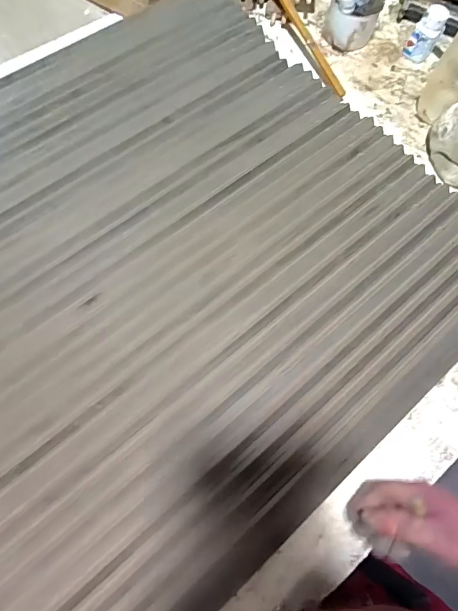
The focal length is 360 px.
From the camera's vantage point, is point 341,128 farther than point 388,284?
Yes

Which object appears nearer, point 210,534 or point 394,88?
point 210,534

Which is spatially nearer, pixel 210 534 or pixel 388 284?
pixel 210 534

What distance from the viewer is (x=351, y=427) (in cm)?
36.5

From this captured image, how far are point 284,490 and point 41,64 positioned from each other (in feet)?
2.015

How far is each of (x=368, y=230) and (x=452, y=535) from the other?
311 mm

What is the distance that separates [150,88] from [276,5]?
342 mm

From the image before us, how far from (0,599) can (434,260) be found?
54.4cm

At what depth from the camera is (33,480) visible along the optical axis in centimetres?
34.2

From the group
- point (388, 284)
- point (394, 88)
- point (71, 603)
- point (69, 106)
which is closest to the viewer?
point (71, 603)

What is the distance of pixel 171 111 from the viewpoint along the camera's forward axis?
1.591 feet

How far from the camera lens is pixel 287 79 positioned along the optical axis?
0.521 meters

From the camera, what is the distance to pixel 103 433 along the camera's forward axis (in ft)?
1.170

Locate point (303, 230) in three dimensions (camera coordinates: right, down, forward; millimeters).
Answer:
(89, -89, 431)

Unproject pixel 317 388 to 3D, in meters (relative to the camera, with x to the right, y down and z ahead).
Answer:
(0.092, 0.085, 0.378)

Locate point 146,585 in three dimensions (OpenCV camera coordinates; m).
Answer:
(-0.072, 0.243, 0.320)

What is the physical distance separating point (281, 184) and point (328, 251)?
0.103 m

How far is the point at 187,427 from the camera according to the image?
0.362 m

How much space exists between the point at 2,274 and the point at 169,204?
0.200 metres

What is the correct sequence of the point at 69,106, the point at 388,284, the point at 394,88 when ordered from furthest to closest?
1. the point at 394,88
2. the point at 69,106
3. the point at 388,284

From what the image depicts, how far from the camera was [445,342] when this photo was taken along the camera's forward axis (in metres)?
0.407

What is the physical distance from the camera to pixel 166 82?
495 millimetres

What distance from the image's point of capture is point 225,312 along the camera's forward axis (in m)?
0.402
